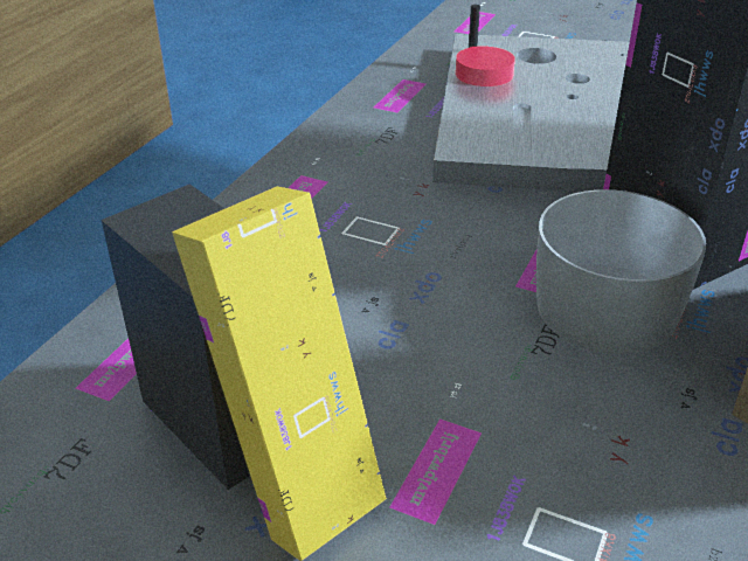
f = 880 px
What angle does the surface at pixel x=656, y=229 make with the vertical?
4 deg
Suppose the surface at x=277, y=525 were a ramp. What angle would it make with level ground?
90 deg
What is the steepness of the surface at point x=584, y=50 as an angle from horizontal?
0 deg
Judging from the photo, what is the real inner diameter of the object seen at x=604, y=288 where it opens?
0.078 m
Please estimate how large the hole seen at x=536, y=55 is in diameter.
0.031 m
